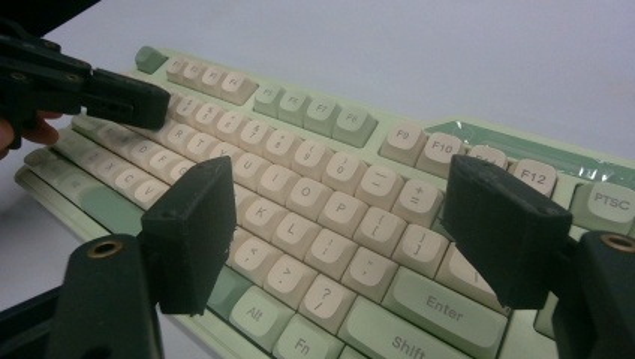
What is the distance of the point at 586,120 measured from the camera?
0.185 meters

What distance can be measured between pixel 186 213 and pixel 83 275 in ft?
0.071

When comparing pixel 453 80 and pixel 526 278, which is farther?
pixel 453 80

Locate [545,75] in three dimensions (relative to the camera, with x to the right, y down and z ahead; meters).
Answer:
(0.149, -0.068, 0.209)

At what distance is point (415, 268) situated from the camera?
12.8cm

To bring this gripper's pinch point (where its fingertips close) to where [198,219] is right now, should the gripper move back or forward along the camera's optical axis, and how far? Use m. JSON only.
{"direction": "back", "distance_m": 0.037}

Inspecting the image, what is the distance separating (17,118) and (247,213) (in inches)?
4.89

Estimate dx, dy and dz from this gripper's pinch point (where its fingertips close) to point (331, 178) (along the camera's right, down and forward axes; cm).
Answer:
(-0.2, -0.9, 4.1)

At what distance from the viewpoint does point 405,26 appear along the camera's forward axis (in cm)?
26.8

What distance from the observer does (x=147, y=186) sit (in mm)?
176

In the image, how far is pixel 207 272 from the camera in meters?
0.080

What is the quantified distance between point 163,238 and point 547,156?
0.154 m

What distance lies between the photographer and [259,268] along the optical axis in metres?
0.138

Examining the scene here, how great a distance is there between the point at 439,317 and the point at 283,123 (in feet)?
0.410

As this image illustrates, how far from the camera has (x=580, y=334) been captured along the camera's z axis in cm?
6.1

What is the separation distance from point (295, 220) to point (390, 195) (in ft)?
0.142

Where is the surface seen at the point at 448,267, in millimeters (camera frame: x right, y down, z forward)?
(50, 33, 122)

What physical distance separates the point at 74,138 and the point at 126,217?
87mm

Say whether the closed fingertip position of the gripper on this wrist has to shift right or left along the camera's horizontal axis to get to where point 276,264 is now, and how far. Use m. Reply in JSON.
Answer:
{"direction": "left", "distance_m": 0.026}

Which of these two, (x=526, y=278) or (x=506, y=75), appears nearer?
(x=526, y=278)

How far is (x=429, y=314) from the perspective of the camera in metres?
0.115

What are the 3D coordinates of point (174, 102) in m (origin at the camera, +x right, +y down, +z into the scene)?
(-0.091, -0.050, 0.208)

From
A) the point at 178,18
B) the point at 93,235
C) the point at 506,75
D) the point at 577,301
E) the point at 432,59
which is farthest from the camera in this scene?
the point at 178,18

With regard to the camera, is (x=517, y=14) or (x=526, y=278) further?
(x=517, y=14)

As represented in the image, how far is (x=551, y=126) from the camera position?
0.612ft

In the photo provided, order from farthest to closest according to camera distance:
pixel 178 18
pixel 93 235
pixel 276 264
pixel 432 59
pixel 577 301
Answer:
1. pixel 178 18
2. pixel 432 59
3. pixel 93 235
4. pixel 276 264
5. pixel 577 301

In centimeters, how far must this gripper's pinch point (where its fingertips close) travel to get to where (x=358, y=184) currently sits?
3.9
